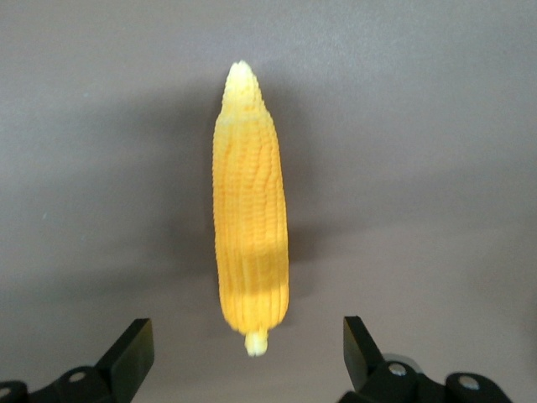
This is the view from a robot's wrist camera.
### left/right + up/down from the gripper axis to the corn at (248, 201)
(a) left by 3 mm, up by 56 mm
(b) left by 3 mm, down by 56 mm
a

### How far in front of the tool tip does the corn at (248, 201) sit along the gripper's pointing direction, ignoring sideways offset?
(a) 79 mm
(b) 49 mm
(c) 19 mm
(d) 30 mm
b

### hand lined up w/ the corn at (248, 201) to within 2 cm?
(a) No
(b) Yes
a

